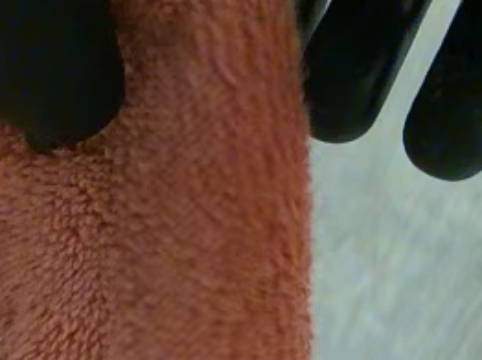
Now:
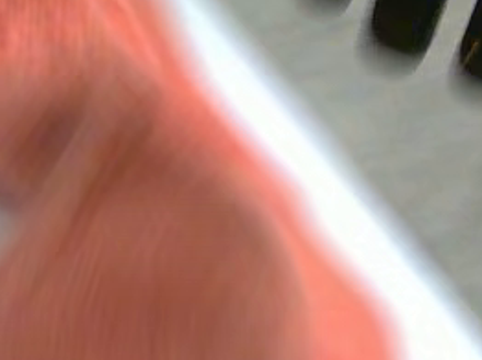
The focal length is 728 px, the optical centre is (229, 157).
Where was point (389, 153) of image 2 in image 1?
out of view
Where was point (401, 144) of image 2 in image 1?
out of view
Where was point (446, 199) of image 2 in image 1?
out of view
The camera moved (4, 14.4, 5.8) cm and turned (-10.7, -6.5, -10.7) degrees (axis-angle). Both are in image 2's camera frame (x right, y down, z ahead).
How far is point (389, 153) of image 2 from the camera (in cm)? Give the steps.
In image 1: out of view, so can't triangulate
Estimated depth ≈ 69.5 cm
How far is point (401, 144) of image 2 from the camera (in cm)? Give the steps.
In image 1: out of view, so can't triangulate
Estimated depth ≈ 68.8 cm
